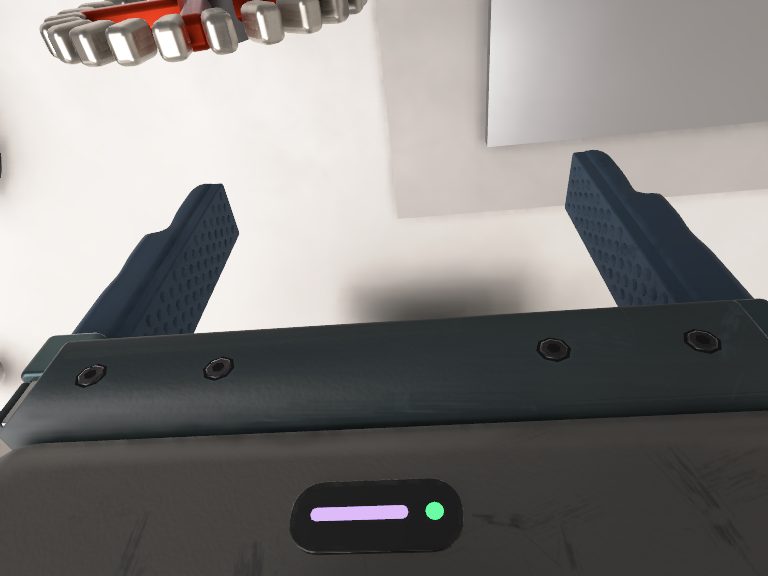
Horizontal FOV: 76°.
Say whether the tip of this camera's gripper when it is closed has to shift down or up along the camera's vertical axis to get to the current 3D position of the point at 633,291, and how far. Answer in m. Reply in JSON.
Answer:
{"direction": "down", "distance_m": 0.032}

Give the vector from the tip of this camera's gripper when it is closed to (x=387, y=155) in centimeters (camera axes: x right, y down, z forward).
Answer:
(-0.1, -7.1, 21.3)

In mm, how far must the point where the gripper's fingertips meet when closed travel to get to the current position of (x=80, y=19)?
126

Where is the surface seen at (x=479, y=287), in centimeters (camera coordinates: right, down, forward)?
(8.9, 0.0, 45.3)

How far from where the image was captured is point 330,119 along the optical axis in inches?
14.07

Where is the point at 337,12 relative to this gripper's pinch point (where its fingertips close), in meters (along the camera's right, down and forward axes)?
(-0.020, -0.066, 0.011)

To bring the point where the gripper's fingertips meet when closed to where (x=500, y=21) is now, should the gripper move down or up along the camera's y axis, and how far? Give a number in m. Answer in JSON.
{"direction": "up", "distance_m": 0.134}

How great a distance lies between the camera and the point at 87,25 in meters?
0.16

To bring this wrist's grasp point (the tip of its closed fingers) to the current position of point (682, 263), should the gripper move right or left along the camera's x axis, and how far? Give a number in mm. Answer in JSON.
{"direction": "right", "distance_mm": 59}

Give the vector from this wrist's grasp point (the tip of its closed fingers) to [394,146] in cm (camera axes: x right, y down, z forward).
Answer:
(0.4, -7.5, 20.3)

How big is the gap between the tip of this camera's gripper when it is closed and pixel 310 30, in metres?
0.06

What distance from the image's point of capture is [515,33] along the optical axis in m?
0.30

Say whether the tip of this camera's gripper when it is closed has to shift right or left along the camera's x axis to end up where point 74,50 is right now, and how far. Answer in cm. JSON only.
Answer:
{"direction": "left", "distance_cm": 10.9}

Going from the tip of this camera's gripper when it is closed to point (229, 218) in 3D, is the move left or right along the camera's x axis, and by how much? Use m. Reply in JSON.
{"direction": "left", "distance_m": 0.055}

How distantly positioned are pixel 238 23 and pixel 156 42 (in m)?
0.06

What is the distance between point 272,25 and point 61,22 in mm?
82

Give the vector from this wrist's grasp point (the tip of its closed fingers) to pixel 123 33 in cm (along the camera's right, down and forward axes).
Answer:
(-8.4, -4.7, -1.2)

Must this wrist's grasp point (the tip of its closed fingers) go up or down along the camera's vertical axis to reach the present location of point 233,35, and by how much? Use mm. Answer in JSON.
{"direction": "up", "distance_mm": 48}

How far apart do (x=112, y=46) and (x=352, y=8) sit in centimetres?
8.5

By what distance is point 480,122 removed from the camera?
1.153ft
